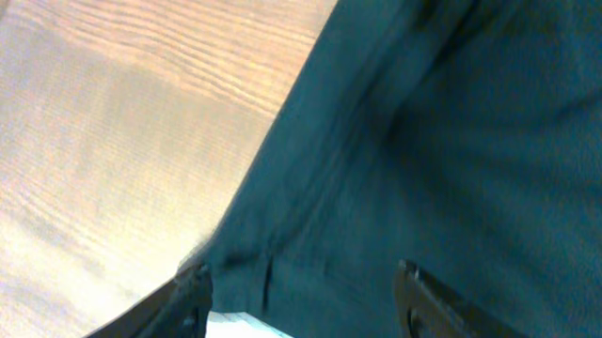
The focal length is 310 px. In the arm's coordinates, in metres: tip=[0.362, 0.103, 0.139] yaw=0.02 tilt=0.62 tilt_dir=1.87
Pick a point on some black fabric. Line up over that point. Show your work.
Black fabric: pixel (427, 162)
Spot straight below the gripper: (338, 237)
Offset right in the image ~ 0.069 m
Offset up in the image ~ 0.059 m
Image right, in the arm's axes = (cos(yaw), sin(yaw)) = (cos(0.02), sin(0.02)) = (1.000, 0.020)
Image up, in the arm's axes = (-sin(yaw), cos(yaw)) = (-0.020, 1.000)
Move = offset right * image right + offset up * image up = 0.069 * (1.000, 0.020) + 0.059 * (-0.020, 1.000) = (0.068, 0.060) m
Target = tip + move = (0.362, 0.103) + (0.068, 0.060) = (0.430, 0.163) m
Length of the move = sqrt(0.068**2 + 0.060**2) = 0.091 m
Lined up before moving (within 0.02 m)? 0.091 >= 0.02, so no
